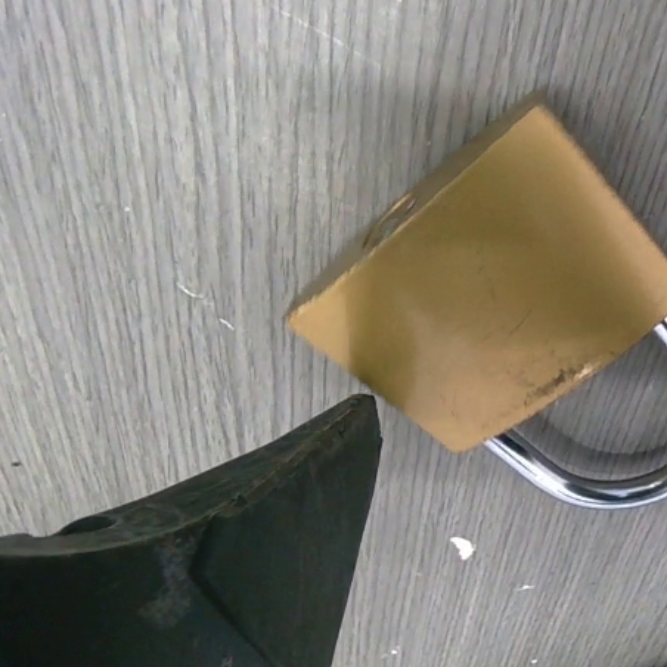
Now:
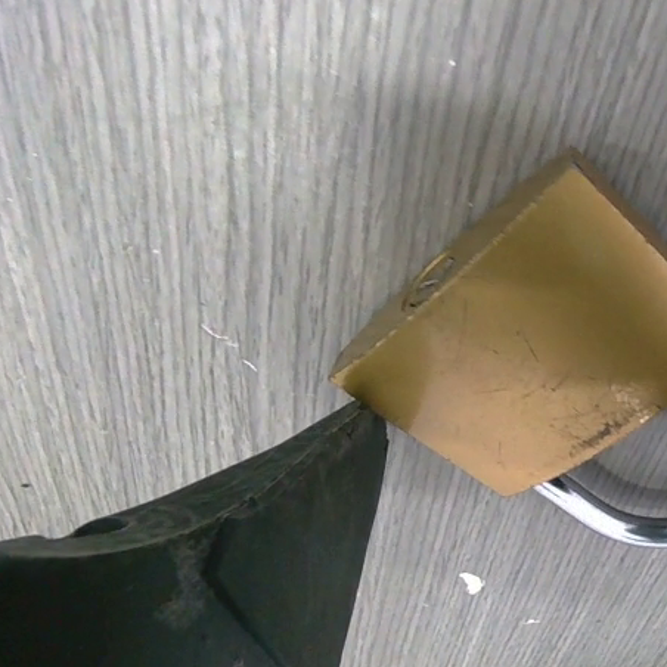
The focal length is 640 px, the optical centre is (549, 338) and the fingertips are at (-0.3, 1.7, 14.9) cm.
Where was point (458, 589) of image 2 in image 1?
[450, 555]
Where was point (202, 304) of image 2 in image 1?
[176, 262]
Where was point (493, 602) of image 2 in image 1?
[486, 568]
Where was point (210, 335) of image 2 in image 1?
[186, 294]
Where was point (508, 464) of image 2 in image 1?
[462, 414]
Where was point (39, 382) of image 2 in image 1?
[22, 354]
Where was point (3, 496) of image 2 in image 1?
out of view
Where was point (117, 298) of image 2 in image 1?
[93, 260]
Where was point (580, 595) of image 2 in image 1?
[572, 556]
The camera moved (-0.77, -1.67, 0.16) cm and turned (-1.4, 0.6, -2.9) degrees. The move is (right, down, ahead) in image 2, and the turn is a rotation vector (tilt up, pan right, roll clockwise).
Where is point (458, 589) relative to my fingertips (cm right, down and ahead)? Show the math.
Match in image 1: (450, 555)
Lens distortion: small
With the camera's turn undone = (450, 555) rotated by (1.4, -0.6, 2.9) degrees = (434, 533)
Shift in y = 533 - 589 = -56 px
Pixels from centre = 533 - 338 = 195 px
Depth = (focal length * move down - pixels from centre * move ahead) / shift = (640 * (-1.67) - 195 * 0.16) / (-56) = (-1068.8 - 31.2) / (-56) = -1100 / (-56) = 19.6 cm
Right of the camera = (x - centre x) * depth / focal length = (458 - 549) * 19.6 / 640 = -2.8 cm
Down from the camera = (y - centre y) * depth / focal length = (589 - 338) * 19.6 / 640 = 7.7 cm
Offset = (right, down, depth) - fingertips = (-2.8, 7.7, 19.6) - (-0.3, 1.7, 14.9) = (-2.5, 6.0, 4.7) cm
Between the fingers? no
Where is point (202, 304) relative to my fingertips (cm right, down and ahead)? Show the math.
Match in image 1: (176, 262)
Lens distortion: small
With the camera's turn undone = (176, 262) rotated by (1.4, -0.6, 2.9) degrees = (170, 226)
Shift in y = 226 - 304 = -78 px
Pixels from centre = 226 - 338 = -112 px
Depth = (focal length * move down - pixels from centre * move ahead) / shift = (640 * (-1.67) - (-112) * 0.16) / (-78) = (-1068.8 - (-17.92)) / (-78) = -1050.88 / (-78) = 13.5 cm
Right of the camera = (x - centre x) * depth / focal length = (202 - 549) * 13.5 / 640 = -7.3 cm
Down from the camera = (y - centre y) * depth / focal length = (304 - 338) * 13.5 / 640 = -0.7 cm
Offset = (right, down, depth) - fingertips = (-7.3, -0.7, 13.5) - (-0.3, 1.7, 14.9) = (-7.0, -2.4, -1.4) cm
Between the fingers? no
